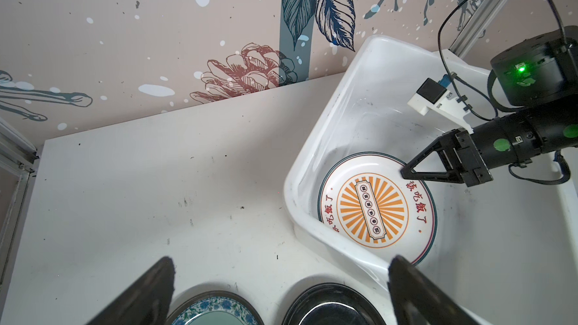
Q1. Which direction, right or left, would a camera pan that heads away from the plastic bin at (508, 258)?
A1. left

Q2. Relative to the plastic bin at (508, 258), is the camera's pointing error a leftward one?
A2. yes

